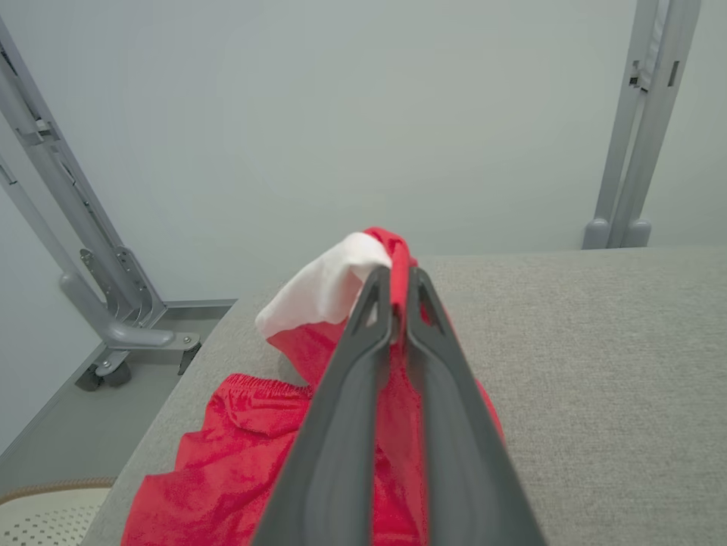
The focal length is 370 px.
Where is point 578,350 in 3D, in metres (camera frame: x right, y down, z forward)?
(0.163, 0.059, 0.270)

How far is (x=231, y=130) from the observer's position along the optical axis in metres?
0.651

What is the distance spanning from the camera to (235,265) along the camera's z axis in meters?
0.839

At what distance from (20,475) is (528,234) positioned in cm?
103.1

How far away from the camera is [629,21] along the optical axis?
466 mm

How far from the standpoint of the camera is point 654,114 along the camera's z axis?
52.6 centimetres

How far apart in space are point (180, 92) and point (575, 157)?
2.203 ft

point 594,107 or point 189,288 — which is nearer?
point 594,107

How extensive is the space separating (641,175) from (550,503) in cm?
60.5

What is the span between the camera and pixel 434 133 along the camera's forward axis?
603 mm

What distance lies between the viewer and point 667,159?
558mm

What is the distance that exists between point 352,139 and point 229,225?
324mm

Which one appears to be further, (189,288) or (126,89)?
(189,288)

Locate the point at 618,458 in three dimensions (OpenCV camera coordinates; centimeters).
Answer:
(14.9, 10.9, 20.7)

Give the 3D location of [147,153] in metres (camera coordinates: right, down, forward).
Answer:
(-0.406, -0.225, 0.702)

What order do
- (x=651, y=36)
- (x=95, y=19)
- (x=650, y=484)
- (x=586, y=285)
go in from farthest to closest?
(x=95, y=19)
(x=651, y=36)
(x=586, y=285)
(x=650, y=484)

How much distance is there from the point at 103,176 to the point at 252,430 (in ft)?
2.389

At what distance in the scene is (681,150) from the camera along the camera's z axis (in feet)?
1.788

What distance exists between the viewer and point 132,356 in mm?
877

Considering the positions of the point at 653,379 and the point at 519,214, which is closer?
the point at 653,379

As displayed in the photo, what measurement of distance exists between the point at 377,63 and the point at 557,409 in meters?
0.528

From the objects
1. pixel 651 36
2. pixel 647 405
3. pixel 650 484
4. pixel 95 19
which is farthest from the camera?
pixel 95 19

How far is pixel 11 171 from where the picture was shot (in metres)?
0.648
